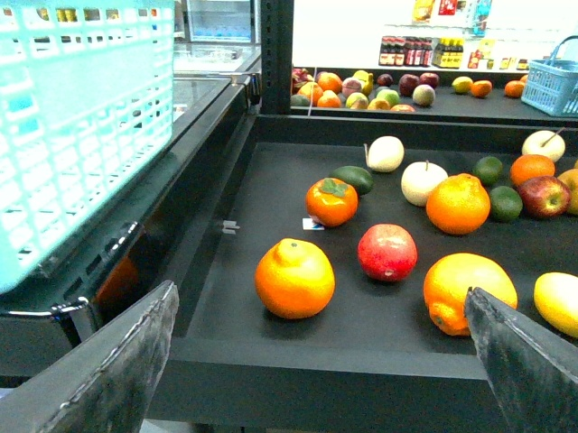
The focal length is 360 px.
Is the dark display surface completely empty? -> No, there are many pieces of fruit on it.
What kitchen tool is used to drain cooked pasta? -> A colander
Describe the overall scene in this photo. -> Round fruits, mostly orange, with some red, white, yellow and dark green ones, are spread out on a dark display surface. A pale teal basket with many holes stands at the left, and a light blue basket sits at the back right. Rows of bottles and a mirror-like view of more fruit can be seen in the background.
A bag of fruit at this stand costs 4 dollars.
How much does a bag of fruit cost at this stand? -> A bag of fruit costs 4 dollars.
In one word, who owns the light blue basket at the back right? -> Unknown
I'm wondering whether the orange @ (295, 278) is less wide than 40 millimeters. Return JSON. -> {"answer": false}
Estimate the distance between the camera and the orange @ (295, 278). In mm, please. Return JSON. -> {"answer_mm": 401}
